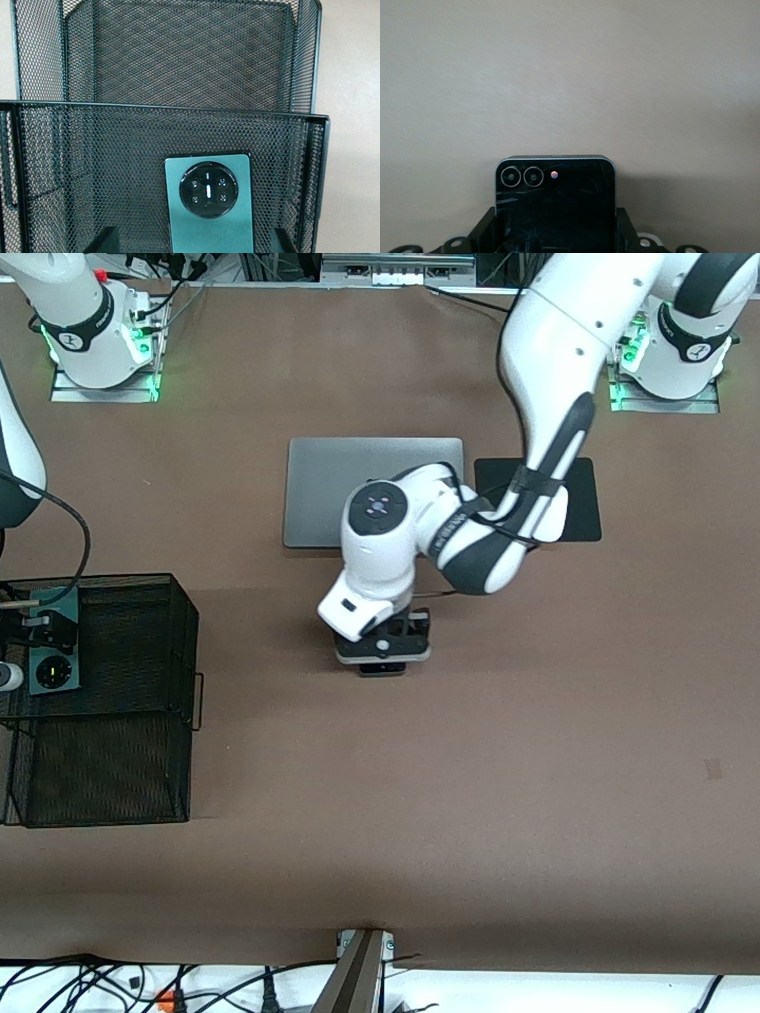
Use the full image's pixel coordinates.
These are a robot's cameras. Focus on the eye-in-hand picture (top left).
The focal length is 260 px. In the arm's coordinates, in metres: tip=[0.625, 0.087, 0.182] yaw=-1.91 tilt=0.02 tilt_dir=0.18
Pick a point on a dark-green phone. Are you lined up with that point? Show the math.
Dark-green phone: pixel (210, 233)
Spot straight below the gripper: (201, 208)
Offset right in the image ~ 0.008 m
Offset up in the image ~ -0.022 m
Image right, in the arm's axes = (cos(yaw), sin(yaw)) = (cos(-1.91), sin(-1.91)) = (-0.333, -0.943)
Image up, in the arm's axes = (-sin(yaw), cos(yaw)) = (0.943, -0.333)
Move = offset right * image right + offset up * image up = 0.008 * (-0.333, -0.943) + (-0.022) * (0.943, -0.333) = (-0.023, 0.000) m
Goal = tip + move = (0.625, 0.087) + (-0.023, 0.000) = (0.602, 0.087) m
Length of the move = sqrt((-0.023)**2 + 0.000**2) = 0.023 m
Lined up (within 0.02 m)? 0.023 >= 0.02, so no
